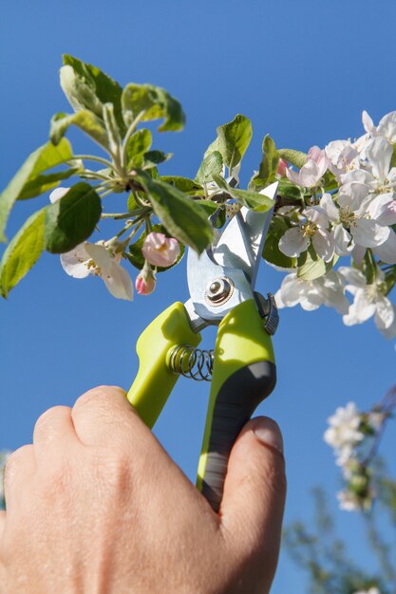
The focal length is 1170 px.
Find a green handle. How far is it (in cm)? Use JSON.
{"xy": [235, 391], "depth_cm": 53.8}
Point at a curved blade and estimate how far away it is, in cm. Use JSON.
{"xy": [245, 238], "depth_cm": 60.3}
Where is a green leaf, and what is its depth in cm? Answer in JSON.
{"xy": [178, 213], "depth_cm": 47.5}
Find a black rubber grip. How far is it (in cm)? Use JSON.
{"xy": [234, 421], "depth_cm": 53.6}
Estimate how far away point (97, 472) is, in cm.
50.1
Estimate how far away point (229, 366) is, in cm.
54.4
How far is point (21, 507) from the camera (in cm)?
51.8
